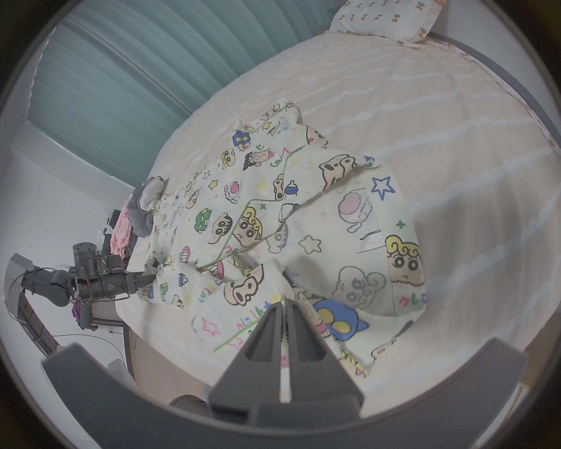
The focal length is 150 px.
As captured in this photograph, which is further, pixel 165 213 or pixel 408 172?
pixel 165 213

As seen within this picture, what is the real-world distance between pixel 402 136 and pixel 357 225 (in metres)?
0.134

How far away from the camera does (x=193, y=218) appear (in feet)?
0.893

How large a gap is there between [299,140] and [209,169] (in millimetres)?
231

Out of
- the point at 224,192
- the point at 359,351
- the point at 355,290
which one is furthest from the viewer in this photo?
the point at 224,192

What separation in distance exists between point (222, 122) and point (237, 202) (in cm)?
39.4

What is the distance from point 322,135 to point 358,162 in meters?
0.098

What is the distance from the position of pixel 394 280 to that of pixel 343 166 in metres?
0.115

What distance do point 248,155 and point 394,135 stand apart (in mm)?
228

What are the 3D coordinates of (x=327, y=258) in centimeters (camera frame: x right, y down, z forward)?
(4.5, 3.2, 14.2)

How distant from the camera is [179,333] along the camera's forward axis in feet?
0.679

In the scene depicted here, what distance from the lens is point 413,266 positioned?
0.100 m

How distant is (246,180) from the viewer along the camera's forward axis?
0.226 m

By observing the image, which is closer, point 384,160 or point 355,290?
point 355,290

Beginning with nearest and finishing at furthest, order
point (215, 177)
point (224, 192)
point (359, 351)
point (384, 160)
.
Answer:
point (359, 351) → point (384, 160) → point (224, 192) → point (215, 177)

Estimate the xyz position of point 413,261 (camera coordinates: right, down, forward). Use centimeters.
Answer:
(11.3, 3.1, 10.1)

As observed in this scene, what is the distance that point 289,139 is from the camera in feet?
0.623

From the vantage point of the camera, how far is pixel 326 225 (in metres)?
0.154

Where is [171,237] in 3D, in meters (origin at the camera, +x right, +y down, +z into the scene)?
(-0.264, 0.030, 0.320)

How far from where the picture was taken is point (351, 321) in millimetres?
97

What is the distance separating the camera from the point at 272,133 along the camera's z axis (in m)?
0.233

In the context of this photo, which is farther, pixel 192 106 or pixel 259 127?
pixel 192 106

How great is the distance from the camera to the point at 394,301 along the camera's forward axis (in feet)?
0.330
